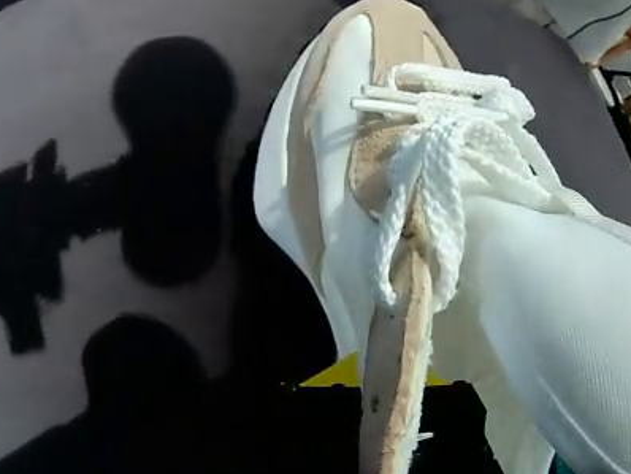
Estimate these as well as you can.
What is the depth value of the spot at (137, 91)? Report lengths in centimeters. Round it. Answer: roughly 19 cm
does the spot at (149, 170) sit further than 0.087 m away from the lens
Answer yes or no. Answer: yes
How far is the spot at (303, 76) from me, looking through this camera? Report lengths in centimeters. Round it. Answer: roughly 12 cm
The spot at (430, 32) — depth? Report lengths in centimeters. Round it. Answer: roughly 12 cm
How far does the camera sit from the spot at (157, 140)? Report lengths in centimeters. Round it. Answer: roughly 19 cm
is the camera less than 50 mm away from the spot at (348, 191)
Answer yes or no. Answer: no
